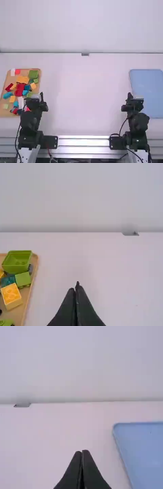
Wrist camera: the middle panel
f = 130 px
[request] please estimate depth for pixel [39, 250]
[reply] 45.0 cm
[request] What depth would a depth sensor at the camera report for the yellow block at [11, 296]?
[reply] 26.8 cm
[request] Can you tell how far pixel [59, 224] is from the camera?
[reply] 57.6 cm
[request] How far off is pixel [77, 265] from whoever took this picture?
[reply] 39.2 cm
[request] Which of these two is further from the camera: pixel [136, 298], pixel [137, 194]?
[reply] pixel [137, 194]
